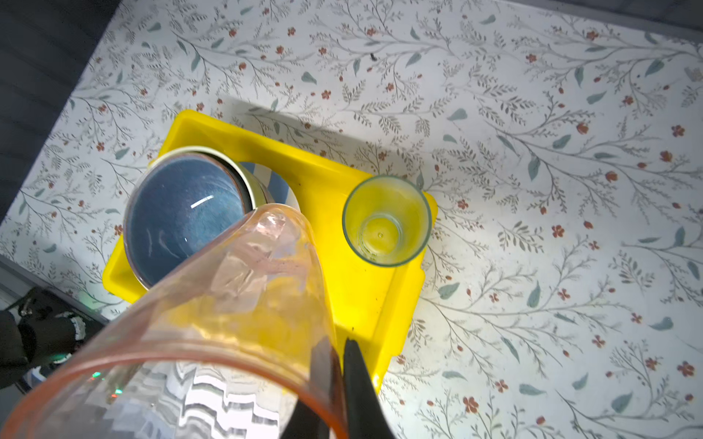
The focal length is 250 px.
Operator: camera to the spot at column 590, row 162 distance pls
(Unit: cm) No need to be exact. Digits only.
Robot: 35
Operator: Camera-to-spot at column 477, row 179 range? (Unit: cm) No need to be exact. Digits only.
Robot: 37
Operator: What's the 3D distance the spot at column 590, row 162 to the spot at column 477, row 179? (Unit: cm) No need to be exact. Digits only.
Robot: 15
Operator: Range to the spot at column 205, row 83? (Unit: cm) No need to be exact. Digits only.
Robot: 46
